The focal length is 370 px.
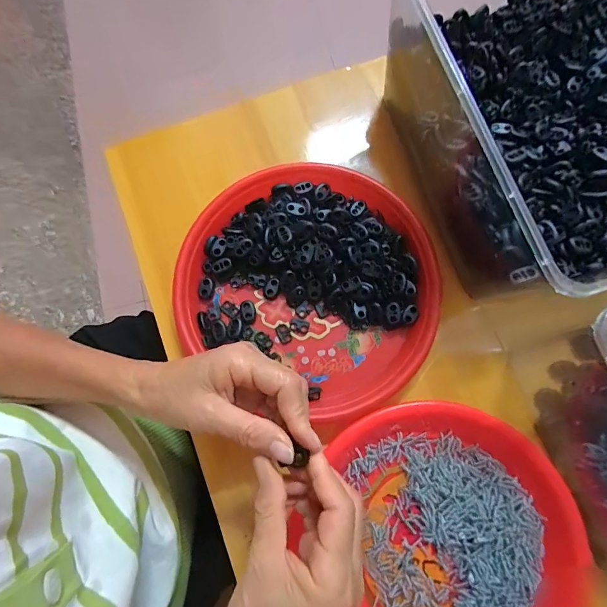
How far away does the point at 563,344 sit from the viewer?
1.086 ft

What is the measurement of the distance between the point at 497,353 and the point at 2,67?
1419mm

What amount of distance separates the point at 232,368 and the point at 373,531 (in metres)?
0.201

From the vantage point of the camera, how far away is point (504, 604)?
300 mm

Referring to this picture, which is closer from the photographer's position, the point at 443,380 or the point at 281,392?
the point at 281,392

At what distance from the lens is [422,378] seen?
0.346m

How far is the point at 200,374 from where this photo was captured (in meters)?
0.240

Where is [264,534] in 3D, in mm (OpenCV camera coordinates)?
(-23, 135, 217)

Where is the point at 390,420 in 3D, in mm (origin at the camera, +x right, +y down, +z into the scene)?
(74, 100, 318)

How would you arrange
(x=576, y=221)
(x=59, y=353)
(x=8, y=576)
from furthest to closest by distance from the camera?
(x=576, y=221), (x=59, y=353), (x=8, y=576)

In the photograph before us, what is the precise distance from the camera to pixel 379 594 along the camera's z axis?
308 mm

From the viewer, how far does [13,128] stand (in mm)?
987

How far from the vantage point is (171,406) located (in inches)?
9.50

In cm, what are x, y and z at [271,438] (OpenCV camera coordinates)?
(-2.0, 8.4, 22.9)

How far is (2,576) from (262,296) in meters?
0.251

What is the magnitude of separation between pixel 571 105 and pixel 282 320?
1.122 ft

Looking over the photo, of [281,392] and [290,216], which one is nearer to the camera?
[281,392]

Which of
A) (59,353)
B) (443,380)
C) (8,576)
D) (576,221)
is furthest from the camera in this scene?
(443,380)

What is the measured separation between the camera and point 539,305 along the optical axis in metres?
0.331

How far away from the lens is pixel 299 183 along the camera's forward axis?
1.191 ft

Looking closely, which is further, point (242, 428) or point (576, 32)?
point (576, 32)

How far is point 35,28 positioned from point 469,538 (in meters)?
1.532

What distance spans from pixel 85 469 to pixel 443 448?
0.301 metres
